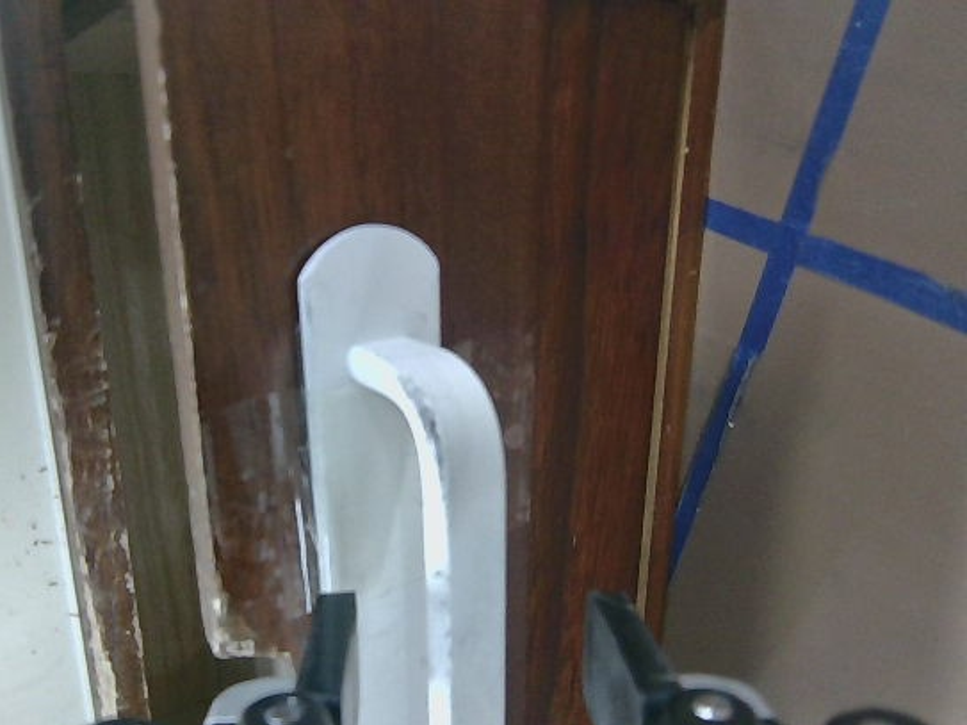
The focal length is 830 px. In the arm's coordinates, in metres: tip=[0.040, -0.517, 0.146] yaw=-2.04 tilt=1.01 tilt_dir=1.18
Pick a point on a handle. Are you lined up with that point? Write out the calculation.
Handle: pixel (383, 553)
Spot straight below the gripper: (901, 481)
Error right in the picture ≈ -0.040 m
Error up in the picture ≈ 0.000 m
Picture right, in the arm's axes = (cos(yaw), sin(yaw)) = (cos(-2.04), sin(-2.04)) = (-0.452, -0.892)
Picture up, in the arm's axes = (-sin(yaw), cos(yaw)) = (0.892, -0.452)
Move = error right · picture right + error up · picture up = -0.040 · (-0.452, -0.892) + 0.000 · (0.892, -0.452) = (0.018, 0.036) m
Goal = tip + move = (0.040, -0.517) + (0.018, 0.036) = (0.058, -0.481) m
Length of the move = √(0.018² + 0.036²) = 0.040 m
Lined up (within 0.02 m)? 0.040 ≥ 0.02, so no
